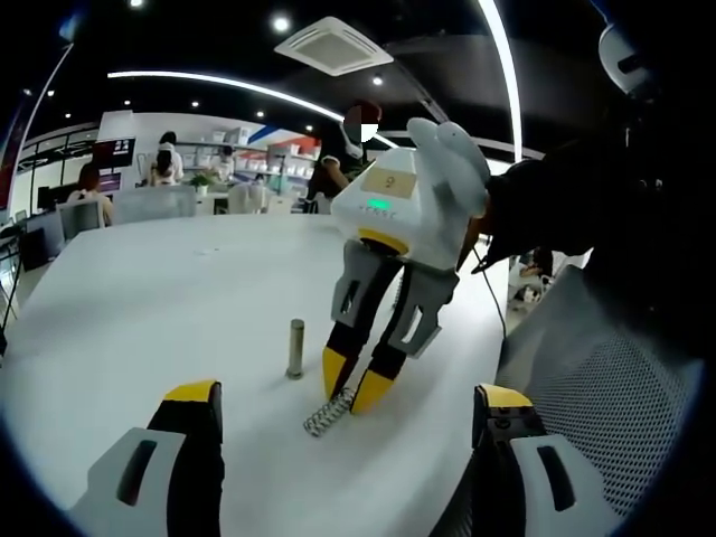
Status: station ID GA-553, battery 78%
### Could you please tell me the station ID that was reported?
The station ID is GA-553.

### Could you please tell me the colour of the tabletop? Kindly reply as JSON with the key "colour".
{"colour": "white"}

### By what amount is point (226,201) deeper than the metal pin at pixel (297,348)? Measure in cm. No need to be exact. Return JSON.
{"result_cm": 244}

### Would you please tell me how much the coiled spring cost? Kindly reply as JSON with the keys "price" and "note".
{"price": null, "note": "The price can't be told from the photo."}

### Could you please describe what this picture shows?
A hand-held gripper holds a small coiled spring near an upright metal pin on a table, in an office-like room with people and shelves in the background.

